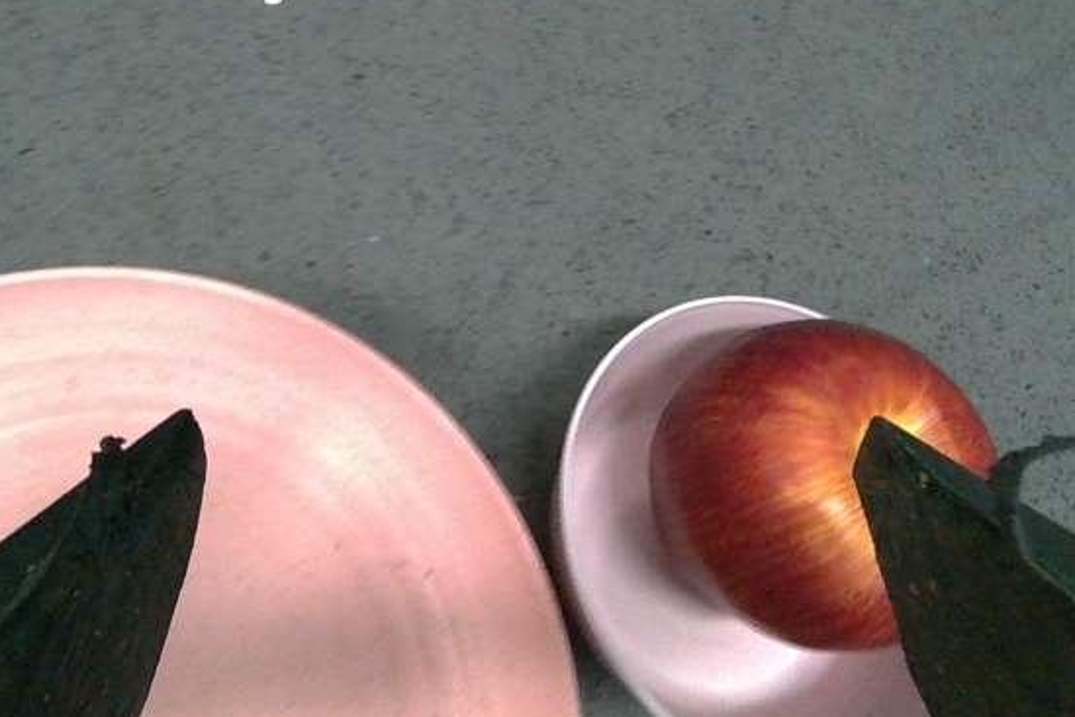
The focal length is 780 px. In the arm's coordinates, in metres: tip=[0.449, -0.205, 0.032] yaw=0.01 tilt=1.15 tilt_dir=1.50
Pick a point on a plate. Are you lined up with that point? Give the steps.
Plate: pixel (367, 614)
Spot straight below the gripper: (403, 640)
Gap right in the picture ≈ -0.010 m
Gap up in the picture ≈ 0.006 m
Picture right, in the arm's axes = (cos(yaw), sin(yaw)) = (cos(0.01), sin(0.01)) = (1.000, 0.010)
Picture up, in the arm's axes = (-sin(yaw), cos(yaw)) = (-0.010, 1.000)
Move = gap right × picture right + gap up × picture up = -0.010 × (1.000, 0.010) + 0.006 × (-0.010, 1.000) = (-0.010, 0.006) m
New position = tip + move = (0.449, -0.205) + (-0.010, 0.006) = (0.439, -0.199) m
Length of the move = √((-0.010)² + 0.006²) = 0.012 m
Lined up (within 0.02 m)? 0.012 < 0.02, so yes
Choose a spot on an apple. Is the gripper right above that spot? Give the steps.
Apple: pixel (758, 435)
Spot straight below the gripper: (403, 640)
Gap right in the picture ≈ 0.068 m
Gap up in the picture ≈ 0.032 m
Picture right, in the arm's axes = (cos(yaw), sin(yaw)) = (cos(0.01), sin(0.01)) = (1.000, 0.010)
Picture up, in the arm's axes = (-sin(yaw), cos(yaw)) = (-0.010, 1.000)
Move = gap right × picture right + gap up × picture up = 0.068 × (1.000, 0.010) + 0.032 × (-0.010, 1.000) = (0.068, 0.033) m
New position = tip + move = (0.449, -0.205) + (0.068, 0.033) = (0.517, -0.172) m
Length of the move = √(0.068² + 0.033²) = 0.076 m
Lined up (within 0.02 m)? 0.076 ≥ 0.02, so no
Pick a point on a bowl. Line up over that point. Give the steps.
Bowl: pixel (737, 692)
Spot straight below the gripper: (403, 640)
Gap right in the picture ≈ 0.092 m
Gap up in the picture ≈ -0.008 m
Picture right, in the arm's axes = (cos(yaw), sin(yaw)) = (cos(0.01), sin(0.01)) = (1.000, 0.010)
Picture up, in the arm's axes = (-sin(yaw), cos(yaw)) = (-0.010, 1.000)
Move = gap right × picture right + gap up × picture up = 0.092 × (1.000, 0.010) + (-0.008) × (-0.010, 1.000) = (0.092, -0.007) m
New position = tip + move = (0.449, -0.205) + (0.092, -0.007) = (0.541, -0.212) m
Length of the move = √(0.092² + (-0.007)²) = 0.092 m
Lined up already (within 0.02 m)? 0.092 ≥ 0.02, so no
